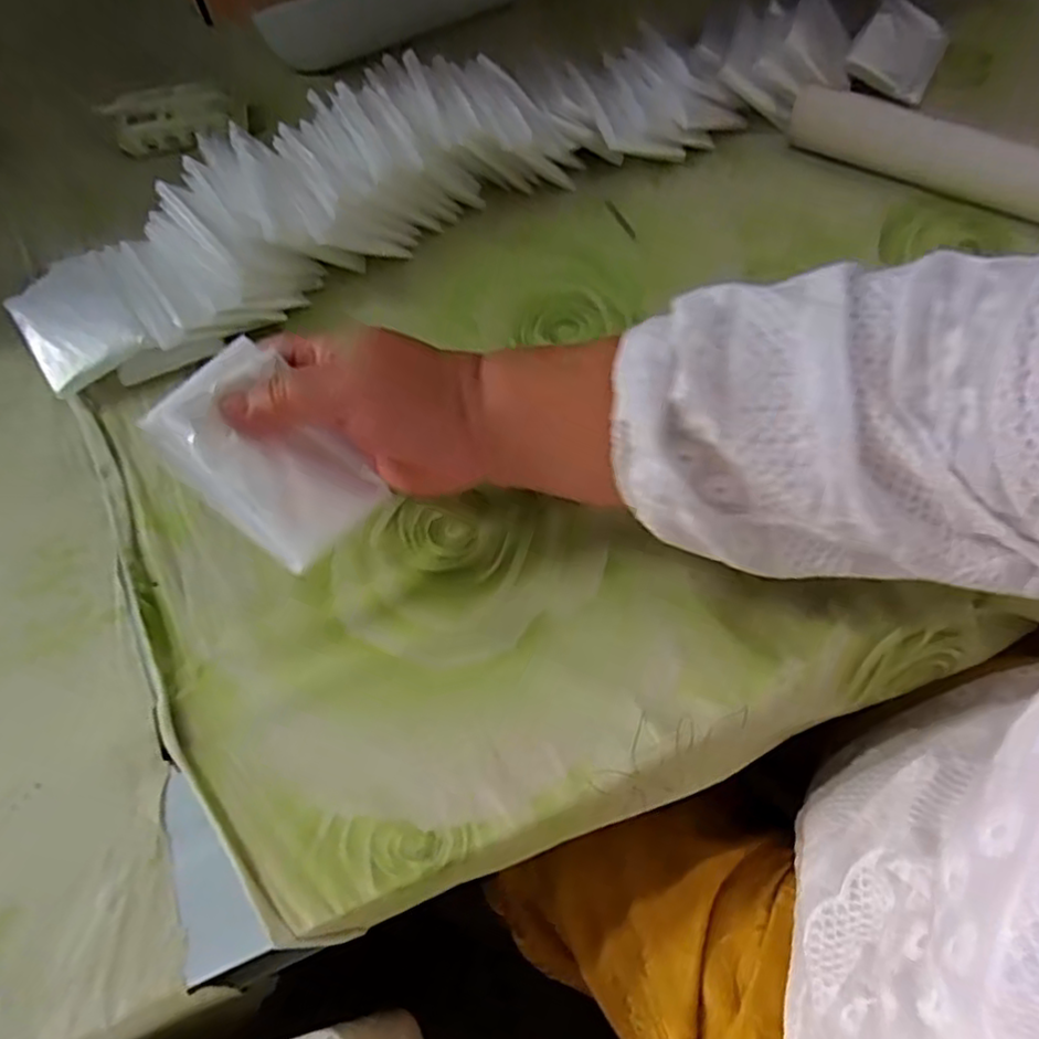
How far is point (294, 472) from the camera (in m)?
0.34
